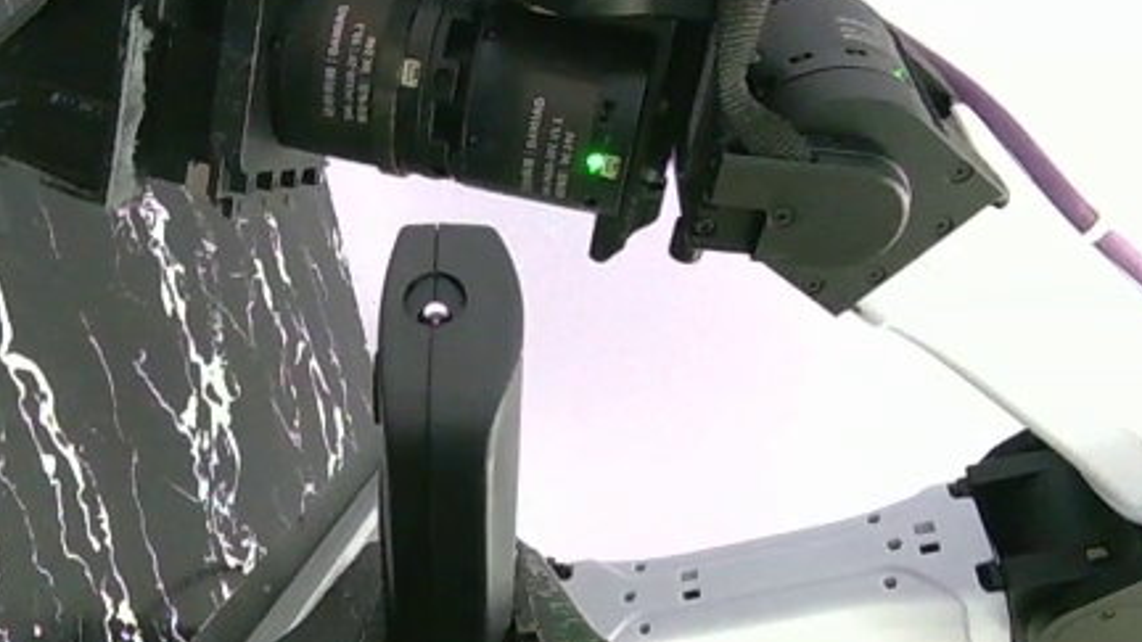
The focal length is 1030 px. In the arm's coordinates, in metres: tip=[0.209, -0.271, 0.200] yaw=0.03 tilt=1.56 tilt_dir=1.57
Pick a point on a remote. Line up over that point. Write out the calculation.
Remote: at (448, 429)
Where the gripper would land: left of the image
Offset right in the image ~ -0.054 m, ignoring height (the point only appears right of the landing spot because of the viewpoint)
Offset up in the image ~ -0.019 m
Image right, in the arm's axes = (cos(yaw), sin(yaw)) = (cos(0.03), sin(0.03)) = (1.000, 0.030)
Image up, in the arm's axes = (-sin(yaw), cos(yaw)) = (-0.030, 1.000)
Move = offset right * image right + offset up * image up = -0.054 * (1.000, 0.030) + (-0.019) * (-0.030, 1.000) = (-0.053, -0.021) m
Target = tip + move = (0.209, -0.271) + (-0.053, -0.021) = (0.156, -0.292) m
Distance to move = sqrt((-0.053)**2 + (-0.021)**2) = 0.057 m
Lined up to begin with (within 0.02 m)? 0.057 >= 0.02, so no
